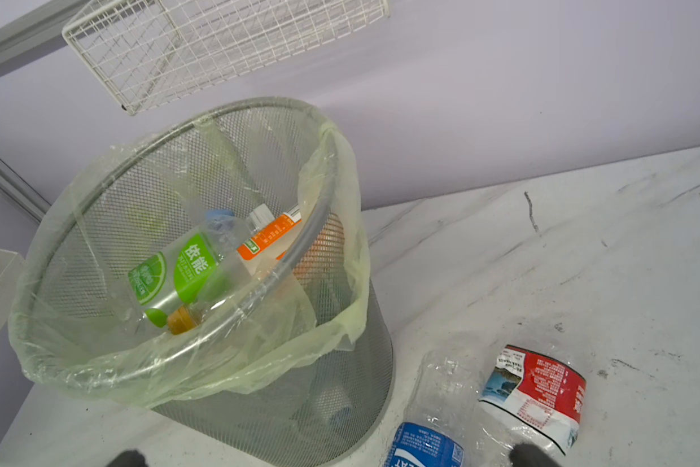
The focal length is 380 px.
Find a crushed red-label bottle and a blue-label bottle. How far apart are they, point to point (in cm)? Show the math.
Crushed red-label bottle: at (534, 396), depth ≈ 34.7 cm
Blue-label bottle: at (424, 465), depth ≈ 32.4 cm
Offset across the image ≈ 11.6 cm
Depth offset = 34.7 - 32.4 = 2.3 cm
Total distance = √(offset across the image² + depth offset²) = √(11.6² + 2.3²) = 11.8 cm
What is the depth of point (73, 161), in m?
0.670
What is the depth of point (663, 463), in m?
0.317
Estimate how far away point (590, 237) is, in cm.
46.0
